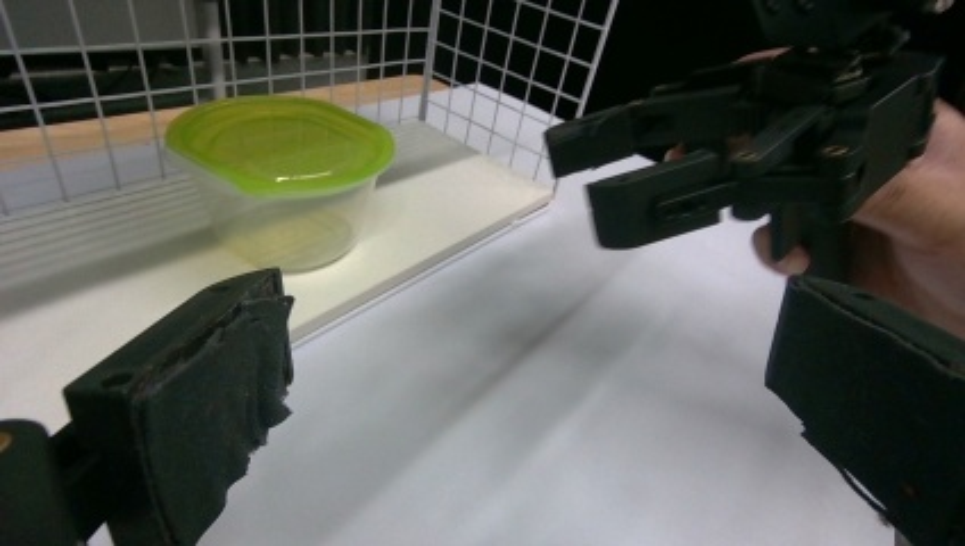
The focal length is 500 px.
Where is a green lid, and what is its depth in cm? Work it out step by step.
Position in the image: (285, 144)
Edges: (167, 145), (392, 145)
Size in the image = 392 - 167 = 225 px
Actual size ≈ 10.6 cm
Depth = focal length * actual size / size in the image = 500 * 10.6 / 225 = 23.6 cm
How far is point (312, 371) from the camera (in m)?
0.236
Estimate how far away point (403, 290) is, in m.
0.295
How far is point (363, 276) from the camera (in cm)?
27.6
